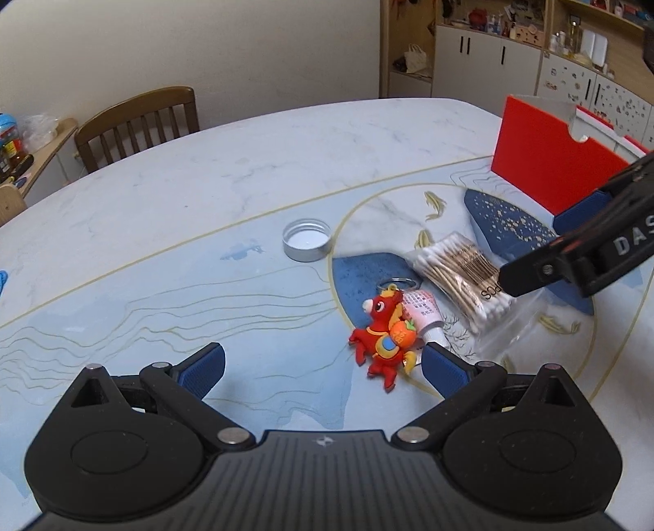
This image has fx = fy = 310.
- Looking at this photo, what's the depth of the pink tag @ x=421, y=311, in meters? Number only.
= 0.172
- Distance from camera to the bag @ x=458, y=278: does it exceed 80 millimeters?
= Yes.
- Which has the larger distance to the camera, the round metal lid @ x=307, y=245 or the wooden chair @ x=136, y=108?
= wooden chair
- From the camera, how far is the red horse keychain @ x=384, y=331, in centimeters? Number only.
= 17.0
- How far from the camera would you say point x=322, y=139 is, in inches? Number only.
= 16.2
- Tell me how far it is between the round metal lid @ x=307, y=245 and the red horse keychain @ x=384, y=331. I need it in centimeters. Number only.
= 10.4
